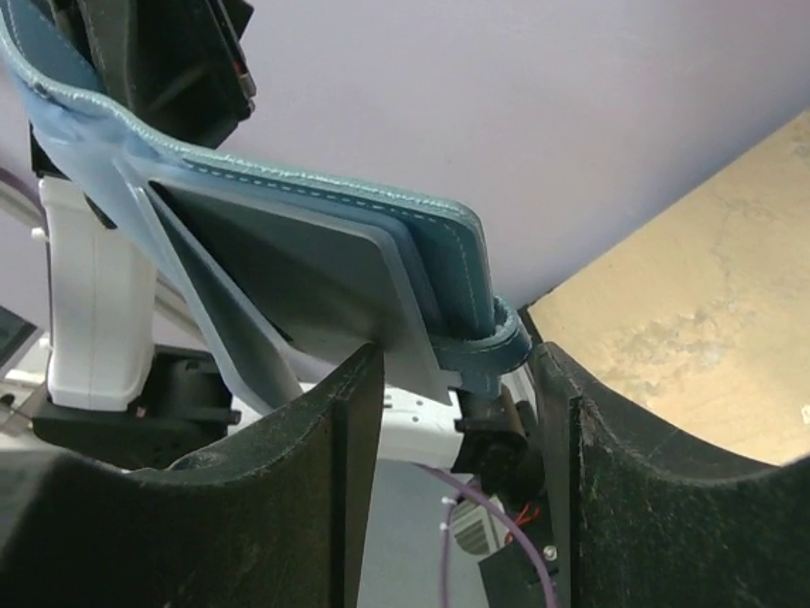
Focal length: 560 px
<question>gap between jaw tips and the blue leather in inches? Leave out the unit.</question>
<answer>4.1</answer>
